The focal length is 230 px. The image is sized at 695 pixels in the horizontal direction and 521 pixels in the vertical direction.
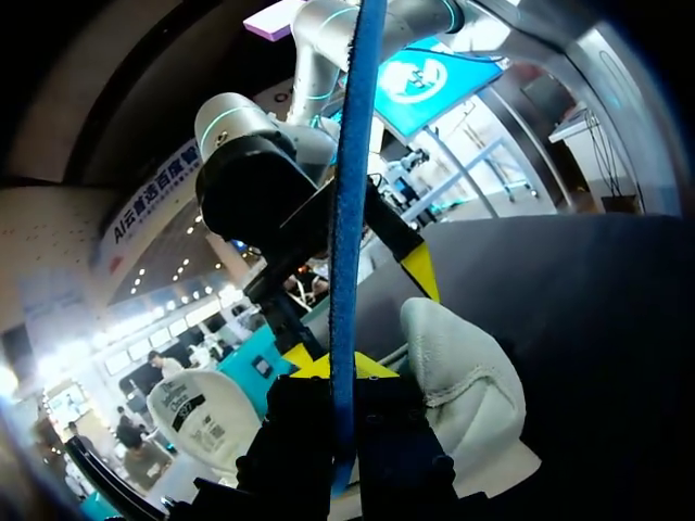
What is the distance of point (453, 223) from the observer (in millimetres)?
669

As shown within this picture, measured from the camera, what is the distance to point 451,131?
3.049m

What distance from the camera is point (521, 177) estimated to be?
6.932 feet

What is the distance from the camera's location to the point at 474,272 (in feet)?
1.077

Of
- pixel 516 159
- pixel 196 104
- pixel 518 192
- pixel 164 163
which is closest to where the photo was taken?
pixel 516 159

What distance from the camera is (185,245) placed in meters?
5.285

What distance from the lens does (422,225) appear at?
3321mm

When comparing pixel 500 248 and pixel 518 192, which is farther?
pixel 518 192

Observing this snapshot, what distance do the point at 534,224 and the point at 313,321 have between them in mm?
905

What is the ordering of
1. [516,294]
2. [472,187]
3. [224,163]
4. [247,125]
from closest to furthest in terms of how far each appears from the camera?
1. [224,163]
2. [247,125]
3. [516,294]
4. [472,187]

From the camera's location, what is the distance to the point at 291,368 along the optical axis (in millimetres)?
586

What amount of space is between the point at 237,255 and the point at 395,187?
480.1cm

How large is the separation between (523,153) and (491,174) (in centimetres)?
167.0

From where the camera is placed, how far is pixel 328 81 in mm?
377

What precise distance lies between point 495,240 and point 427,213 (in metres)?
3.024

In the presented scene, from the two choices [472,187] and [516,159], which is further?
[516,159]

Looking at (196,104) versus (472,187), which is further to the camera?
(196,104)

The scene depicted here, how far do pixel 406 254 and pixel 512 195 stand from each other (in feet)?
10.603

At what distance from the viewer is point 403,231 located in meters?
0.139

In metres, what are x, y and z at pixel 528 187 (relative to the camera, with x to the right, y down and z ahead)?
(2.277, -0.981, 2.078)

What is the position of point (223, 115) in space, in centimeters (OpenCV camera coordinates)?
(-13.7, -16.7, 18.8)

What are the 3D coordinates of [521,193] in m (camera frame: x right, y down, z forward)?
(2.204, -0.903, 2.159)

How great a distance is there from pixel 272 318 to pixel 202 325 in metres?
6.128
